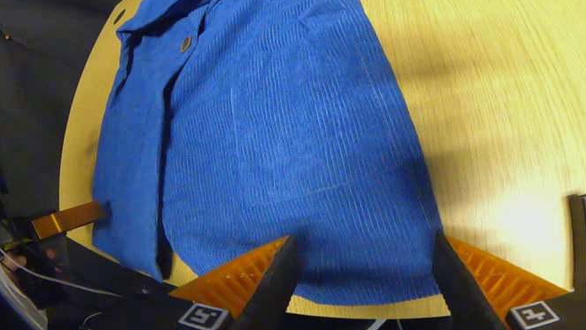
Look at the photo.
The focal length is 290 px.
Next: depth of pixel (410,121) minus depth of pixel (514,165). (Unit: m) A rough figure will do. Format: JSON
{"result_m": 0.04}
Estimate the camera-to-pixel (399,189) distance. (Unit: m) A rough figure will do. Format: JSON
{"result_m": 0.16}
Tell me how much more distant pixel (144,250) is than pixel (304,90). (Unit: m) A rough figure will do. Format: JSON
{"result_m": 0.06}
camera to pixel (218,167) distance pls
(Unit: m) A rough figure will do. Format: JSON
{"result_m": 0.23}
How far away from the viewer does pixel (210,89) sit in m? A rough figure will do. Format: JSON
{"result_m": 0.25}
